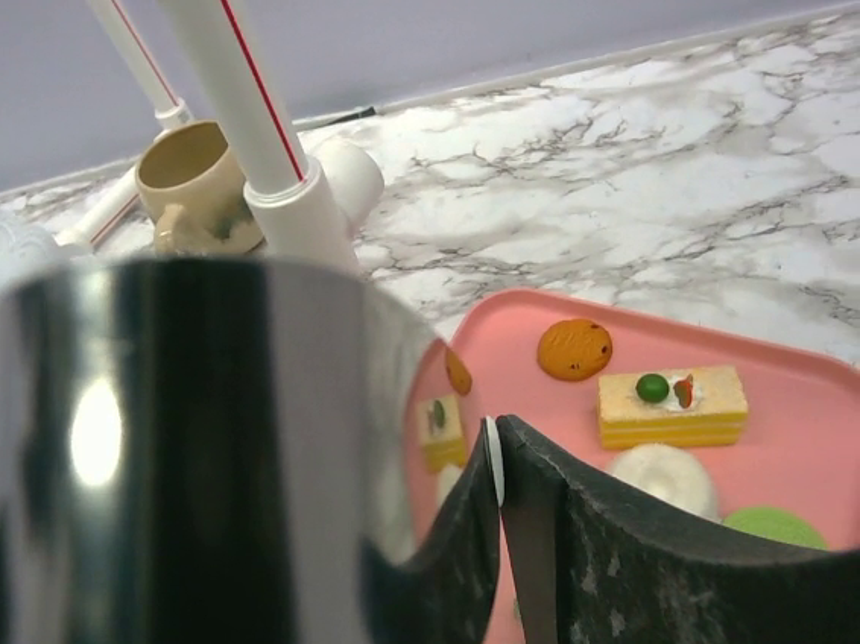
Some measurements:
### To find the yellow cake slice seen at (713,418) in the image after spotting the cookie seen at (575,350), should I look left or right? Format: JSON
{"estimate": "right"}

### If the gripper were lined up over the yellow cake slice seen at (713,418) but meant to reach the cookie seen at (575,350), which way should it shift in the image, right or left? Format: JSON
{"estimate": "left"}

